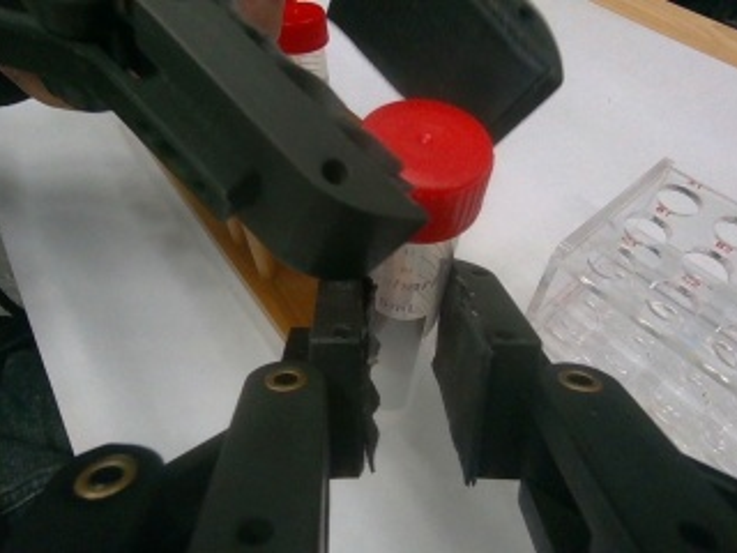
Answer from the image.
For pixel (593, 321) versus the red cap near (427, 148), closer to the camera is the red cap near (427, 148).
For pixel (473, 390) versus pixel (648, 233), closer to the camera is pixel (473, 390).
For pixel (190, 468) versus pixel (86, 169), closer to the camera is pixel (190, 468).
